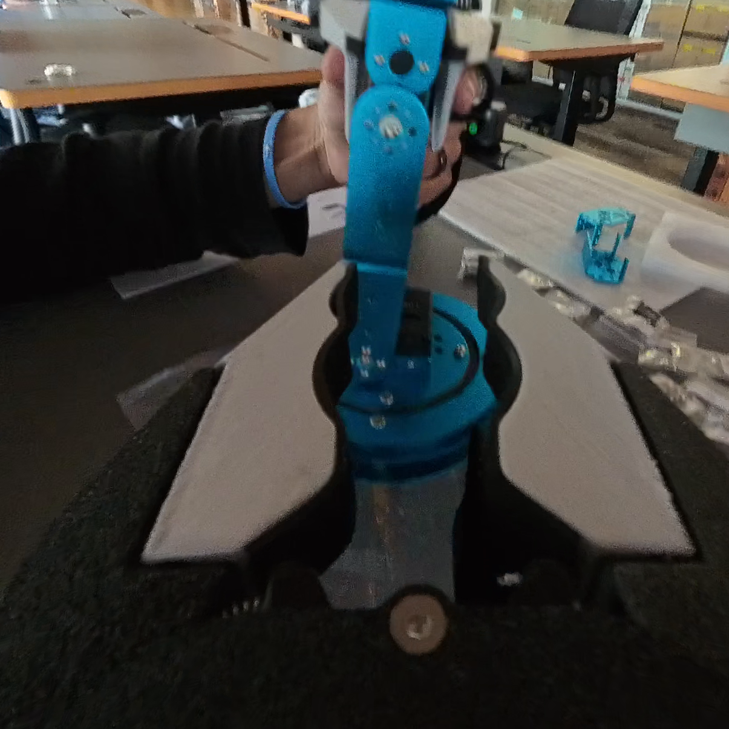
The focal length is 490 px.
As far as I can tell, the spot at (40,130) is 143.1 cm from the camera.
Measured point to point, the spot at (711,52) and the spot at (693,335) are 435.8 cm apart.
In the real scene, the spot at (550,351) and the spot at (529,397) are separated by 1.4 cm, point to point.
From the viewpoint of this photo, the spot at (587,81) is 202.5 cm away.
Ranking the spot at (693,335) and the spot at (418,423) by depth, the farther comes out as the spot at (693,335).
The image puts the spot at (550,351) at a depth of 9.2 cm.
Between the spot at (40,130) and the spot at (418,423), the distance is 167.6 cm.
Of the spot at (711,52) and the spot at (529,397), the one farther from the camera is the spot at (711,52).
